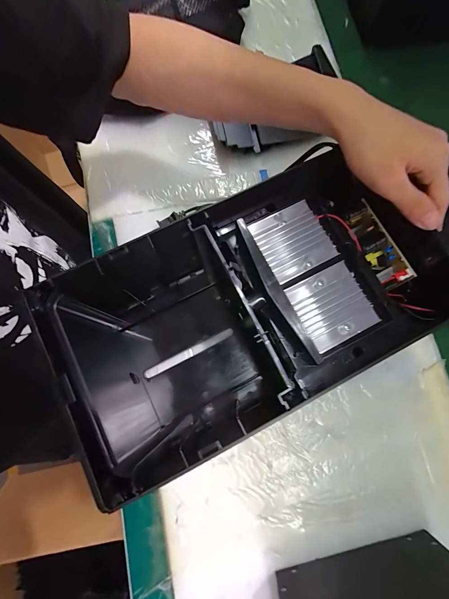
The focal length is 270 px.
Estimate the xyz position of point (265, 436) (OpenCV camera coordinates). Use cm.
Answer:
(5.3, 16.9, 31.9)

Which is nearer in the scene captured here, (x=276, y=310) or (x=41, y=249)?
(x=276, y=310)

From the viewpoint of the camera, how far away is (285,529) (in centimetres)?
29.4

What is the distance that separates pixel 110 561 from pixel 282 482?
25.97 inches

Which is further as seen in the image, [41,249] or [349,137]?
[41,249]

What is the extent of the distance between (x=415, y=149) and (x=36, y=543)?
0.923 m

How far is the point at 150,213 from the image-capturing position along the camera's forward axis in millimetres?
412

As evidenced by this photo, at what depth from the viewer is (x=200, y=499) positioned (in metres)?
0.308

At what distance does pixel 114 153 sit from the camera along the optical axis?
17.25 inches

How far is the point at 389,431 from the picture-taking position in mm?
312

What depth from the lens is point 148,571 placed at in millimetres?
297

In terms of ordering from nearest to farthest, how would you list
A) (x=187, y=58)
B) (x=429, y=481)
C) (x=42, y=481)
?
(x=187, y=58) < (x=429, y=481) < (x=42, y=481)

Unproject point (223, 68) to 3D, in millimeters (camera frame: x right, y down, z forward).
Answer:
(2, -196, 248)

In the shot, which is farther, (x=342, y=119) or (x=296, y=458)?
(x=296, y=458)

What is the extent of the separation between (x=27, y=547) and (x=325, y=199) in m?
0.879

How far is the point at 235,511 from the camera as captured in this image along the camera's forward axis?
0.994ft

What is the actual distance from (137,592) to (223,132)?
573 mm

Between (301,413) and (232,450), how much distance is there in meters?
0.096

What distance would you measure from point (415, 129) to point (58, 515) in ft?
2.991

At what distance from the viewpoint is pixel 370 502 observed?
0.953ft

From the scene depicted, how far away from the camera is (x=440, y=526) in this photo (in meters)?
0.274

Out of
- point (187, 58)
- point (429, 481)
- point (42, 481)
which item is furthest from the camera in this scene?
point (42, 481)

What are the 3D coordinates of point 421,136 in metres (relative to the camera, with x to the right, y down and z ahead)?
(0.158, -0.127, 0.211)
